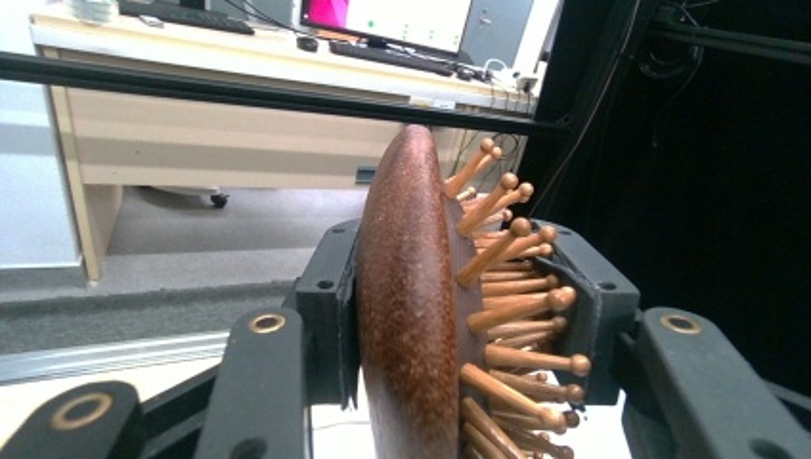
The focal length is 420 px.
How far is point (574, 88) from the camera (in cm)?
122.1
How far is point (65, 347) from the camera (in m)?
1.05
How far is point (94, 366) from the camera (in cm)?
102.6
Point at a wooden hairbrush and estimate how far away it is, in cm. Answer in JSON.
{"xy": [442, 412], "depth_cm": 6.5}
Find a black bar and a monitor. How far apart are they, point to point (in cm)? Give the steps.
Black bar: pixel (29, 69), depth: about 71.1 cm
Monitor: pixel (421, 23), depth: about 153.4 cm
Difference in the image plane: about 85.8 cm
Depth difference = 153.4 - 71.1 = 82.3 cm
Total distance = sqrt(difference in the image plane^2 + depth difference^2) = sqrt(85.8^2 + 82.3^2) = 118.9 cm
